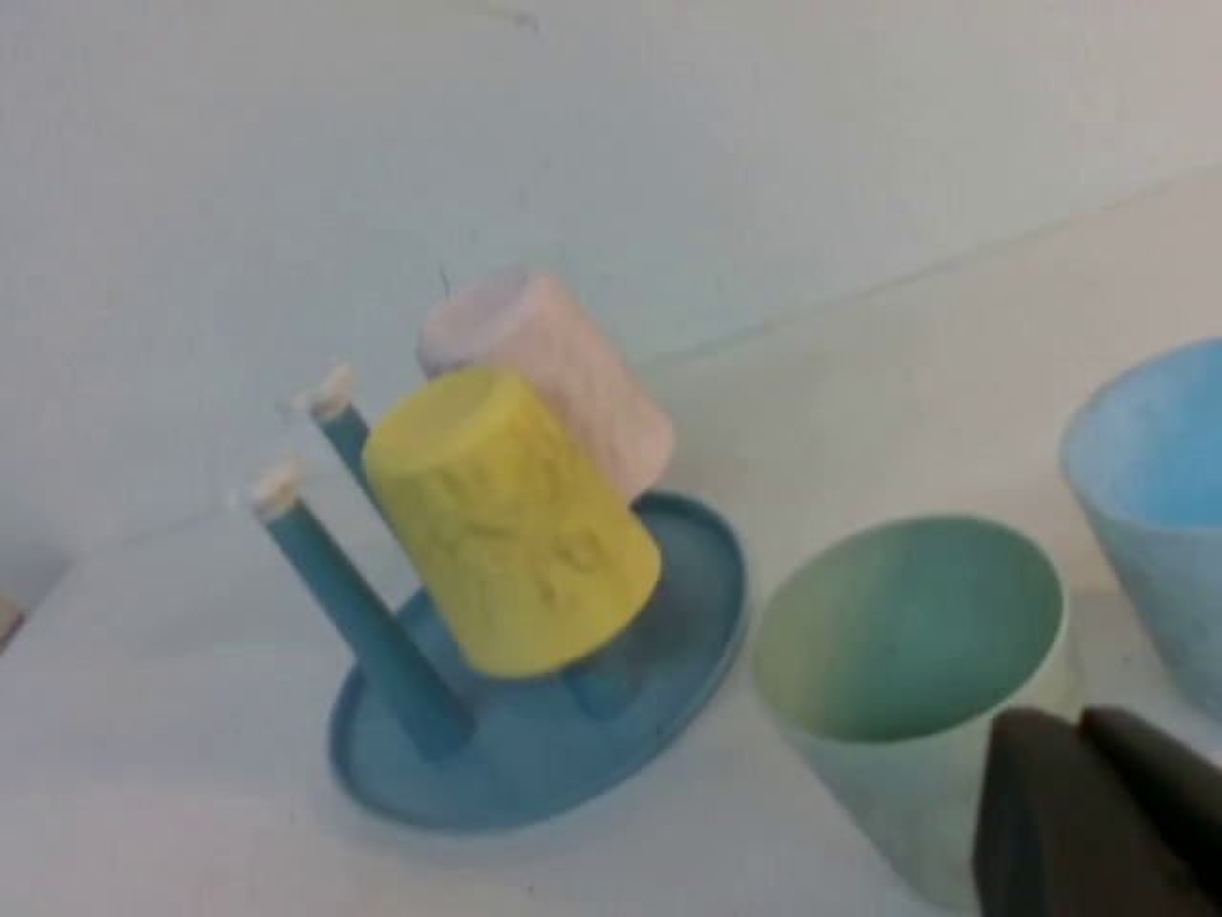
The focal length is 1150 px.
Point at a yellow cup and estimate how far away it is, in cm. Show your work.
Pixel: (537, 564)
Edges: (423, 388), (592, 650)
Apparent span = √((592 − 423)² + (650 − 388)²) = 312 px
True span ≈ 10.0 cm
Distance = focal length × true span ÷ apparent span = 1150 × 10.0 ÷ 312 = 36.9 cm
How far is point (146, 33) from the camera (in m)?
0.581
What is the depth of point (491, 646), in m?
0.370
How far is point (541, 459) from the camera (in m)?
0.350
